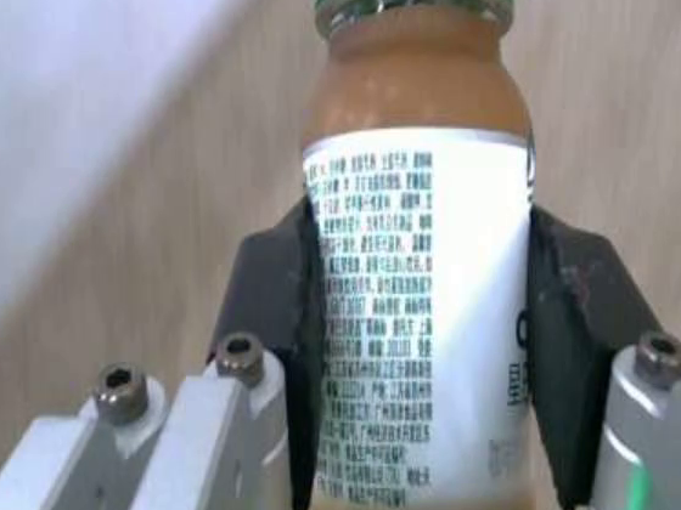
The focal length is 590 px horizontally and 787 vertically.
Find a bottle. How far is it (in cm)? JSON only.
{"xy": [420, 128], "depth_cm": 11.0}
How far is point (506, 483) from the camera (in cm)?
11.2
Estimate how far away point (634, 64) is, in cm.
38.6
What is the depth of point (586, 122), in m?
0.38
